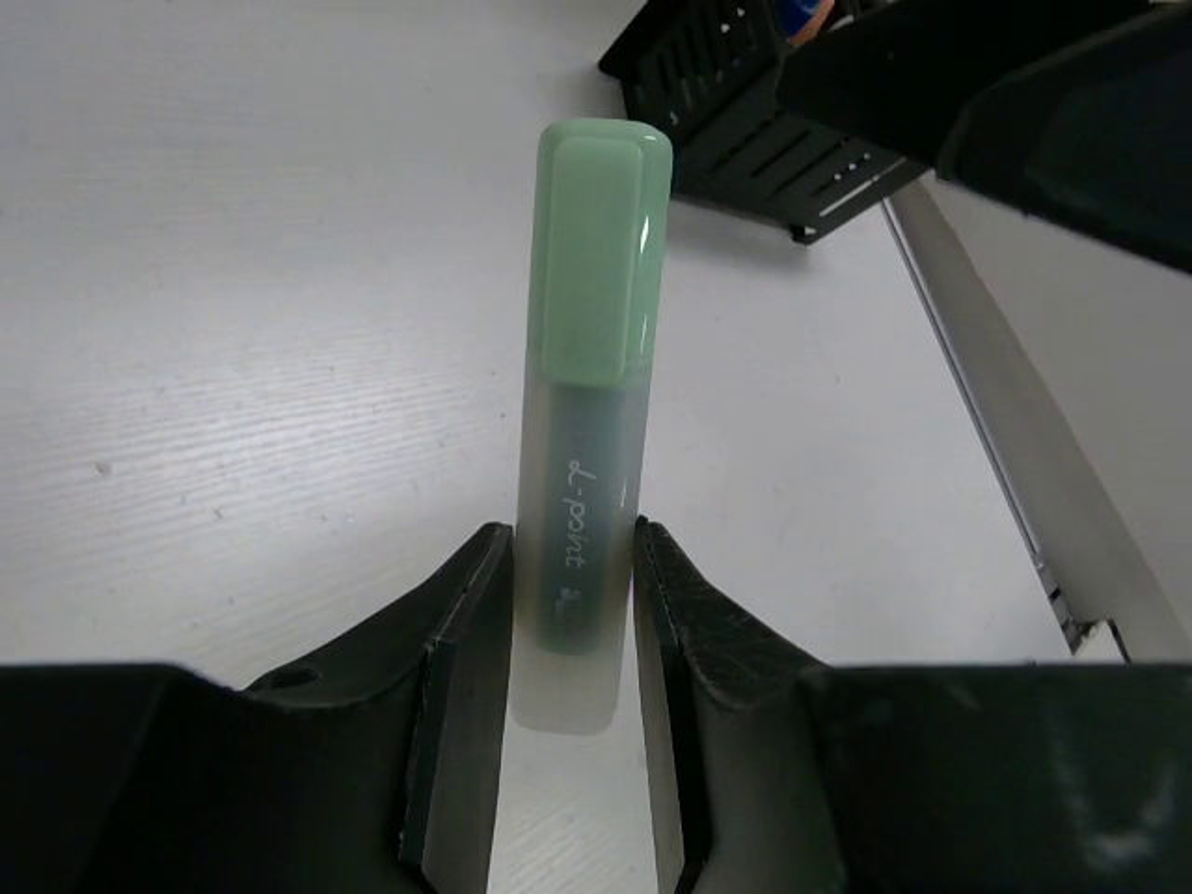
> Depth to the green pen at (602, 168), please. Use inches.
4.7 inches
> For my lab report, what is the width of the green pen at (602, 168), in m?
0.022 meters
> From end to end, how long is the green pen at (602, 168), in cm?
10.5 centimeters
